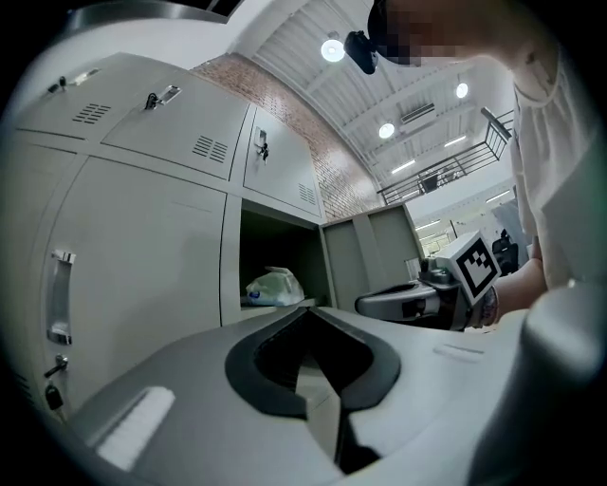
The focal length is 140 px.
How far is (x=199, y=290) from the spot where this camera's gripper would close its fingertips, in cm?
15.9

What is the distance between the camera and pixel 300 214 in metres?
0.38

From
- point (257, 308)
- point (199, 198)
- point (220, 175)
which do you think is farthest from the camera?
point (257, 308)

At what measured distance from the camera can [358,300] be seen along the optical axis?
0.18 m

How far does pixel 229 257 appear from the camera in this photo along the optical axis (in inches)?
8.33

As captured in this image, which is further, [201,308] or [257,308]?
[257,308]

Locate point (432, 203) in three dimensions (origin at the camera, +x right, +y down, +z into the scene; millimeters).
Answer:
(3759, -1103, 3277)

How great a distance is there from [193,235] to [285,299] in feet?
0.74

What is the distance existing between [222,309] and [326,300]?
289 millimetres

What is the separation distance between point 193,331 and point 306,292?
13.80 inches

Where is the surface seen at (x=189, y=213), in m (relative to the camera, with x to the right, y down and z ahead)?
(-0.174, -0.043, 0.181)

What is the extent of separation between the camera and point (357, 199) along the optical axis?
238.8 cm

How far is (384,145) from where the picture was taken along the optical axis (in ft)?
12.54

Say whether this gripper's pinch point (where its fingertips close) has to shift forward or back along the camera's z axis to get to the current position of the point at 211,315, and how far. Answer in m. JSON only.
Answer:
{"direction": "forward", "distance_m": 0.052}

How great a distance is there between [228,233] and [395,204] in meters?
0.41

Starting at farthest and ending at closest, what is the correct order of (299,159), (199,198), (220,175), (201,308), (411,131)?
(411,131), (299,159), (220,175), (199,198), (201,308)

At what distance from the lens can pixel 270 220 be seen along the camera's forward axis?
13.70 inches

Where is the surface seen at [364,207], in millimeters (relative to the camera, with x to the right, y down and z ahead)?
(1170, -658, 2611)

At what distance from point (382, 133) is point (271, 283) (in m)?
5.24

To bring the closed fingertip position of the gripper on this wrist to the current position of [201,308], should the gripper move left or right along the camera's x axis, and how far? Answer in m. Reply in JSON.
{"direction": "left", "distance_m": 0.145}

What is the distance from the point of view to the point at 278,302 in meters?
0.30

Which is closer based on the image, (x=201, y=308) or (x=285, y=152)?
(x=201, y=308)

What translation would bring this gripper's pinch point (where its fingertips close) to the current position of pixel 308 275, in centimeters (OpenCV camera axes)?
(0.7, 5.7, 34.0)

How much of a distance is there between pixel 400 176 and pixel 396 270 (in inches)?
223.74

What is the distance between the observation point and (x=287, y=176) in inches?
15.65

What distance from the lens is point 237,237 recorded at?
23.2 cm

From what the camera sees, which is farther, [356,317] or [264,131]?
[264,131]
